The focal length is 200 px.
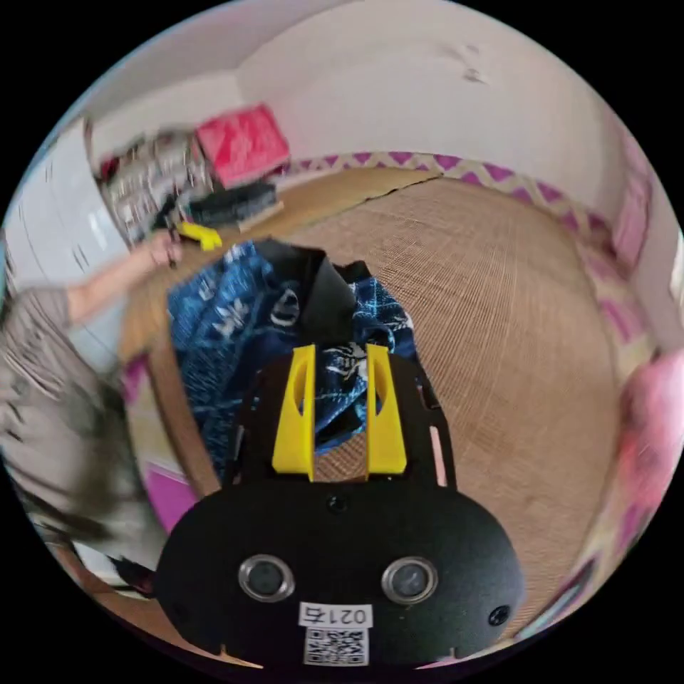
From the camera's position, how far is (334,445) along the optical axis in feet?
0.882

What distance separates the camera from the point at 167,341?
0.448 meters

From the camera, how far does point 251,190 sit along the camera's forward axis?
77.2cm

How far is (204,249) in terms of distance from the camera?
2.707 feet

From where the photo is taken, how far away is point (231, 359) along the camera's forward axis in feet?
1.196

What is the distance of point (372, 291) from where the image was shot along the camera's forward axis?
41.1 centimetres
